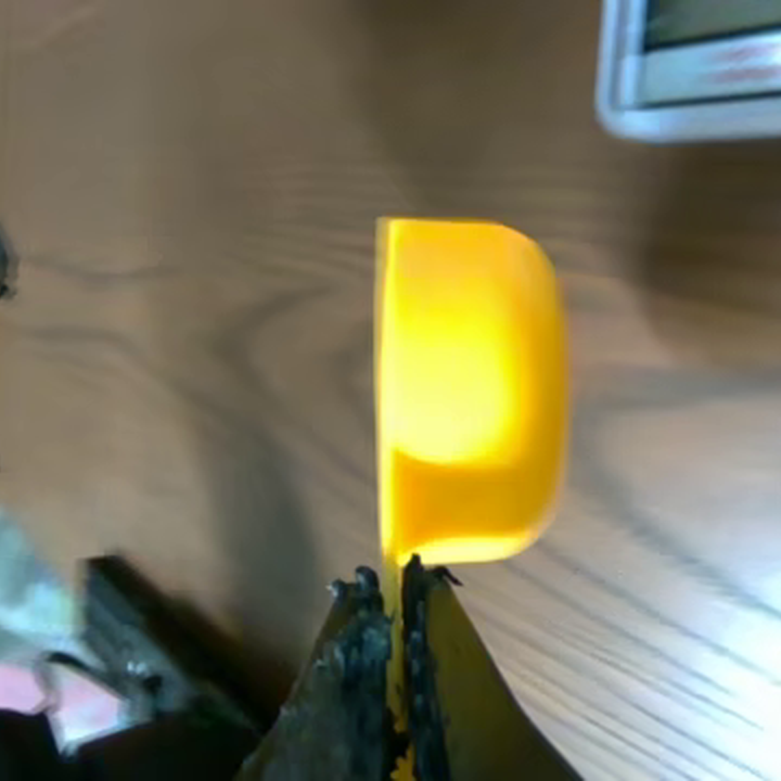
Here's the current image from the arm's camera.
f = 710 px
Which way should I jog the tool to line it up with the yellow scoop near x=471, y=317, left or right?
Right.
up or down in the picture so the gripper points at the scale near x=721, y=68
Up.
For alignment with the scale near x=721, y=68, would you move the gripper left or right?
Right.
in gripper frame, up/down to the yellow scoop near x=471, y=317?
Up by 3.6 cm.
How far forward along the tool axis does the scale near x=721, y=68 sit relative to the gripper's fingertips?
Approx. 11.3 cm.
